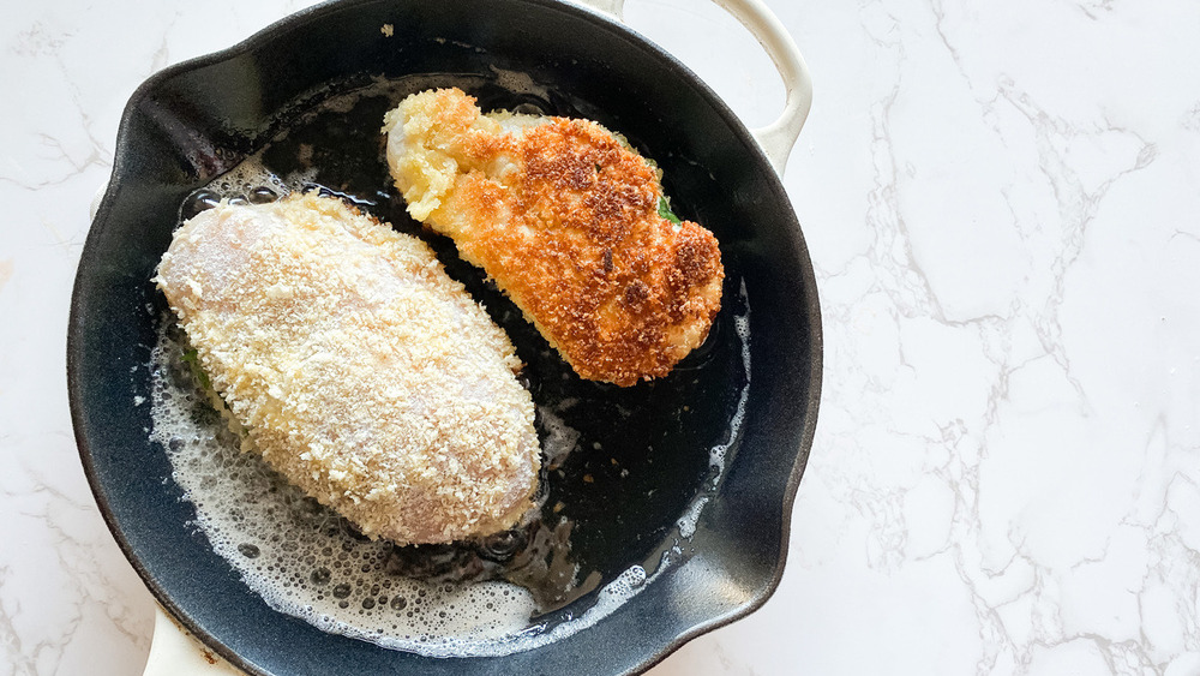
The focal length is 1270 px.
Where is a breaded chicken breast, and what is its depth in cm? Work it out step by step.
Location: (357, 368)
Endpoints: (191, 220), (519, 515)
Span in the image = sqrt((519 - 191)^2 + (515 - 220)^2) = 441 px
Actual span: about 16.5 cm
Distance = focal length * actual span / span in the image = 1270 * 16.5 / 441 = 47.5 cm
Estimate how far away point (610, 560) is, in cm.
52.4
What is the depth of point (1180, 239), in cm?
56.6
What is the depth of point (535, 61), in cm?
51.7
